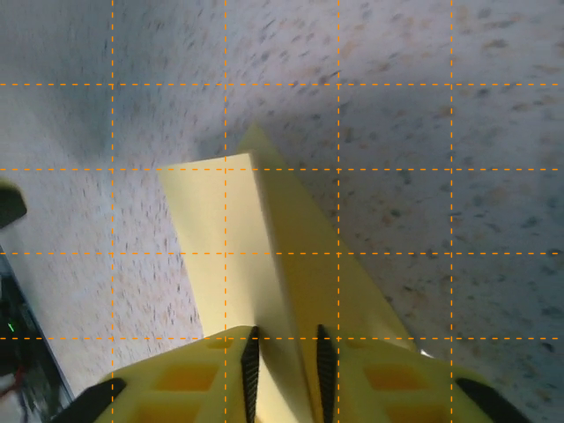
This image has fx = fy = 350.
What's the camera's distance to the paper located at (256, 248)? ~85 millimetres
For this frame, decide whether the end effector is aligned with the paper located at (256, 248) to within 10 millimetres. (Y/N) N
